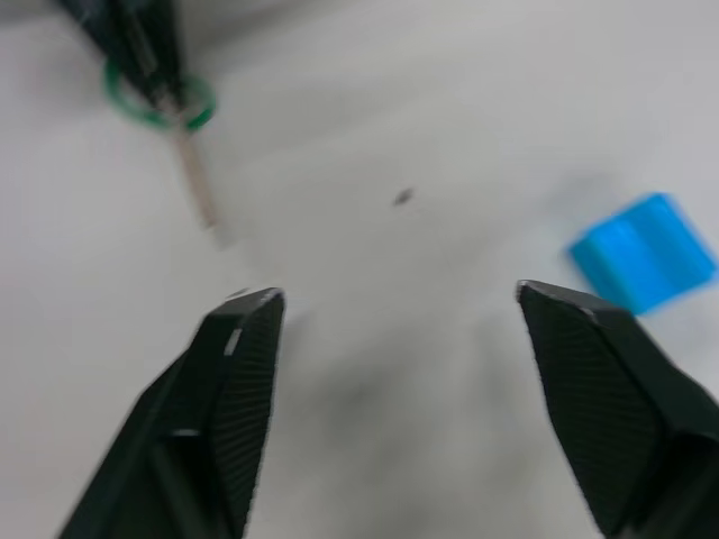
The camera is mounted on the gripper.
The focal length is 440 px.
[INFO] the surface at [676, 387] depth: 2.4 inches
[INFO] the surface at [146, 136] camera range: 5.6 inches
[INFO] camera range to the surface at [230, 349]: 2.7 inches
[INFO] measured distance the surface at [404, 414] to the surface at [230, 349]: 2.2 inches
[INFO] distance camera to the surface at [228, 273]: 4.9 inches
